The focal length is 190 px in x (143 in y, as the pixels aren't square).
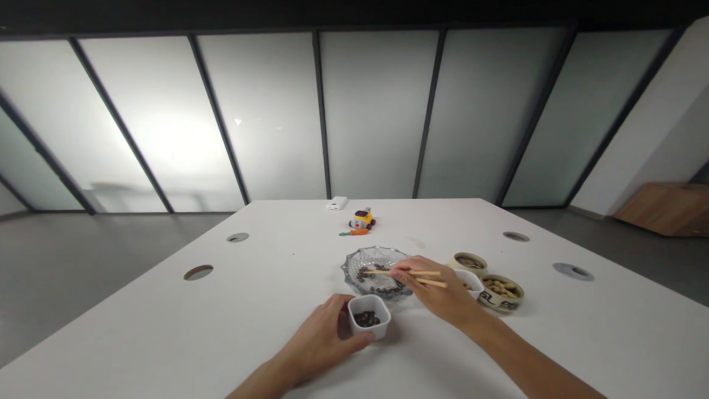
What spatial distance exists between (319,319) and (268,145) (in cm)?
200.4

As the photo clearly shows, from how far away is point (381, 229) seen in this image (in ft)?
2.26

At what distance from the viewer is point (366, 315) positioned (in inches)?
14.20

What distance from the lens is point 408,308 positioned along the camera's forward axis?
38.5 cm

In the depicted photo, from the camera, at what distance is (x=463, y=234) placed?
2.215ft

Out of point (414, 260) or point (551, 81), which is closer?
point (414, 260)

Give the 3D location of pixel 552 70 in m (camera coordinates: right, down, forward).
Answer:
(1.605, -1.391, 1.552)

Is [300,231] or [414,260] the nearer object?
[414,260]

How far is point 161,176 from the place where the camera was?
223.3 cm

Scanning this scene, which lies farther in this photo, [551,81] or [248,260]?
[551,81]

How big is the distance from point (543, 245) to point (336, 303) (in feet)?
2.27

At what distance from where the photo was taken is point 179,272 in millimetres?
490

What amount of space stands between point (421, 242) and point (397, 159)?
125.2 cm

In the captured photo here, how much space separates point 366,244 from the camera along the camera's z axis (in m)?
0.61

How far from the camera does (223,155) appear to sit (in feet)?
6.56

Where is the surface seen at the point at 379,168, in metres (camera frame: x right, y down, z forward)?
(0.210, -0.346, 1.578)

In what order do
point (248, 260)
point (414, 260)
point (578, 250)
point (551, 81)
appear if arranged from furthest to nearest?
point (551, 81), point (578, 250), point (248, 260), point (414, 260)

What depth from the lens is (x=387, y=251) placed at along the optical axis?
51.2 centimetres

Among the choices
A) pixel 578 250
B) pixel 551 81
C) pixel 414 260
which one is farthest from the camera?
pixel 551 81

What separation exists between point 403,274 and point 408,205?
624mm

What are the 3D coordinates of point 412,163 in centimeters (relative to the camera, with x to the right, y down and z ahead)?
(59.1, -48.3, 192.0)

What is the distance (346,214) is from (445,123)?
172.9cm

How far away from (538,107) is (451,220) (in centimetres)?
208.1
